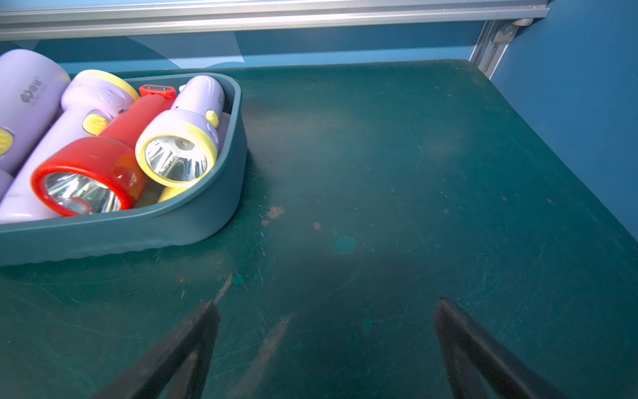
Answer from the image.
In camera coordinates, the storage box near (207, 221) has a depth of 17.4 cm.
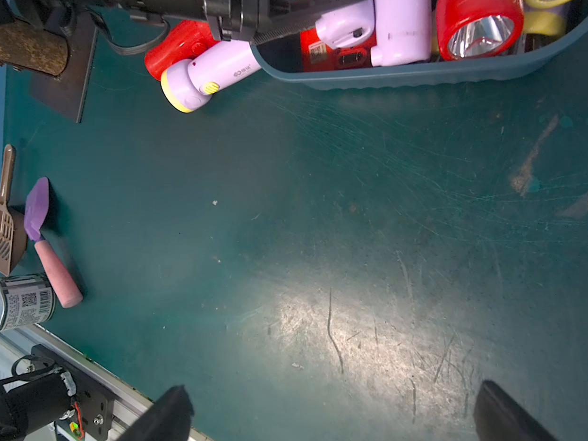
In camera coordinates, the surface at (406, 235) has a depth of 27.1 cm.
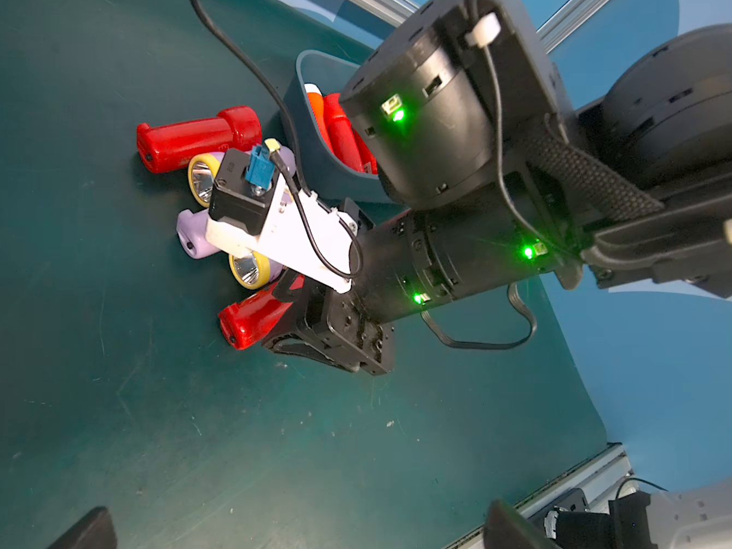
In camera coordinates, the blue-grey storage box near (306, 115) has a depth of 40.4 cm.
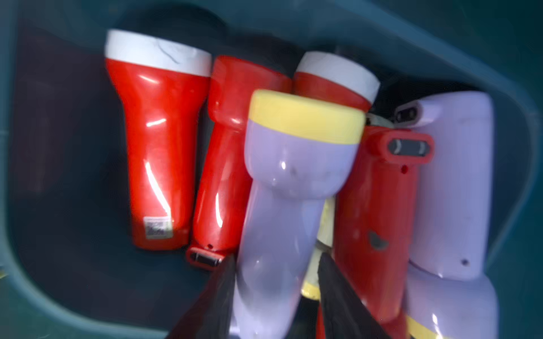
In camera coordinates, the surface at (159, 47) has a depth of 8.4 cm.
